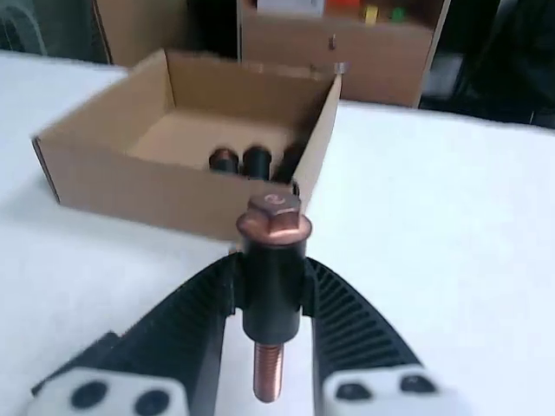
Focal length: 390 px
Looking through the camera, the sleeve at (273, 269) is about 12 cm away.
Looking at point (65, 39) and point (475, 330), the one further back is point (65, 39).
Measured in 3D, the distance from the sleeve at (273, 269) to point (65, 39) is 118 cm.
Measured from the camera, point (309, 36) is 110 cm away.
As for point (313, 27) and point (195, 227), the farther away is point (313, 27).
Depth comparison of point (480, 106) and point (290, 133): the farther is point (480, 106).
